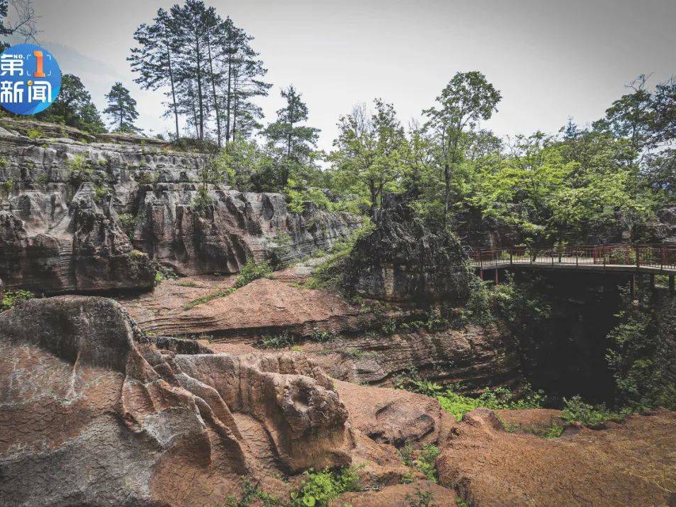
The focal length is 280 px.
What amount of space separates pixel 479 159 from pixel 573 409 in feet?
62.7

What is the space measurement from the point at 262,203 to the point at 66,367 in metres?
15.9

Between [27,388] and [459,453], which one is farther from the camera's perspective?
[459,453]

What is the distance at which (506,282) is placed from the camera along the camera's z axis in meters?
17.7

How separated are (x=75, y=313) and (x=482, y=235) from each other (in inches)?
969

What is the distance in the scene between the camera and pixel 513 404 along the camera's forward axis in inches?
460

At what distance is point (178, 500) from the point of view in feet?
12.8

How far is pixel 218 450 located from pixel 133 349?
7.38 feet

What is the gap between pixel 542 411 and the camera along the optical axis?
29.5ft

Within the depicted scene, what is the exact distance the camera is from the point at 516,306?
15.2 metres

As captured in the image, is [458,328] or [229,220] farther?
[229,220]

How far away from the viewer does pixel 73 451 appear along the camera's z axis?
365cm

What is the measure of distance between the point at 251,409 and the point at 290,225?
49.2ft

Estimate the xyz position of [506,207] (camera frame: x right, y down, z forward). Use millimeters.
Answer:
(12293, -3399, 21626)

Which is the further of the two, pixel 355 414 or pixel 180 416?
pixel 355 414

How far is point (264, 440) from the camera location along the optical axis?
543 centimetres

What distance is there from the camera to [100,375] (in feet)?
14.1

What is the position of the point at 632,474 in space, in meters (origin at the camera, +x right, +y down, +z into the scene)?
(5.00, 3.77, 5.17)

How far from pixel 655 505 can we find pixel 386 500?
3.98 m

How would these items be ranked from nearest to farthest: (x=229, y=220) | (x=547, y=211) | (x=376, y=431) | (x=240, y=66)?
(x=376, y=431) < (x=229, y=220) < (x=547, y=211) < (x=240, y=66)

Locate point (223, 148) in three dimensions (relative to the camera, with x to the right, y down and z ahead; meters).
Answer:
(-8.90, -8.10, 21.31)

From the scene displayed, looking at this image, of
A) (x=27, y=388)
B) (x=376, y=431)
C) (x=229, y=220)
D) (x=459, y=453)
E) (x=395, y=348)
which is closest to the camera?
(x=27, y=388)

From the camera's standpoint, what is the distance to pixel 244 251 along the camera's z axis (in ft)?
55.7
